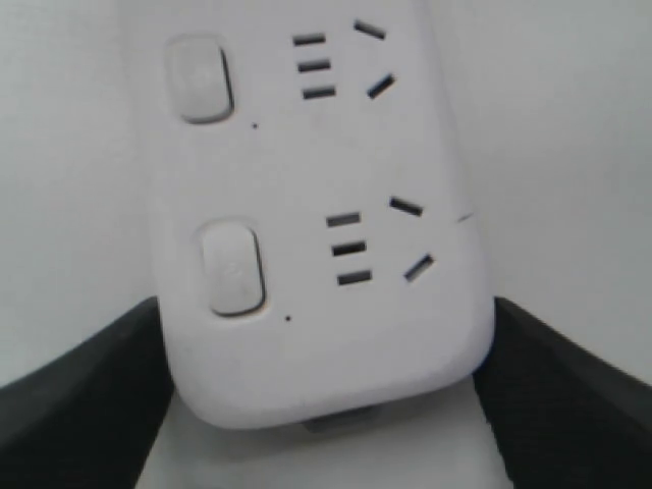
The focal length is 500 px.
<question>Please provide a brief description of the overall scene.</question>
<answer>A white power strip with rounded corners rests on a plain, pale surface. Two groups of socket slots are visible on it, each accompanied by a rocker switch and a small dark dot. Two dark gripper fingers extend into view from the lower corners.</answer>
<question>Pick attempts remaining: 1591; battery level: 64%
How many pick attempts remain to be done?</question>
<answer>1591 pick attempts</answer>
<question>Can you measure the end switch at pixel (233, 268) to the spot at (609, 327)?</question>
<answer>Roughly 4.2 inches in a straight line.</answer>
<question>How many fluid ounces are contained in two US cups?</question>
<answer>Two US cups contain 16 US fluid ounces.</answer>
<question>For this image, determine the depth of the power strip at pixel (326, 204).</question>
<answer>Looks like 4.2 inches.</answer>
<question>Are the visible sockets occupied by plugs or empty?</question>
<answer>The visible sockets are empty.</answer>
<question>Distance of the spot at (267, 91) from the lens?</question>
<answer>Around 4.3 inches.</answer>
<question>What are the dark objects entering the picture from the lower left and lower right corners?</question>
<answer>They appear to be the fingers of the gripper.</answer>
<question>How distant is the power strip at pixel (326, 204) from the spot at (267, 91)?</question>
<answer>Estimated: 1.1 inches.</answer>
